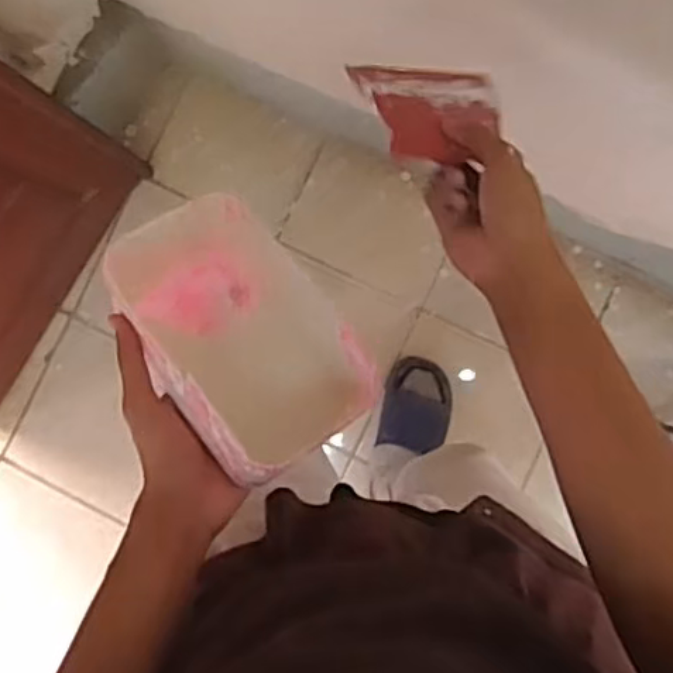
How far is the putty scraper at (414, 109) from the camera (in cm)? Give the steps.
Edges: (350, 81), (494, 92)
Real size ≈ 11.2 cm
Apparent size = √((494 − 350)² + (92 − 81)²) = 144 px
Focal length ≈ 820 px
Depth = focal length × real size ÷ apparent size = 820 × 11.2 ÷ 144 = 63.8 cm
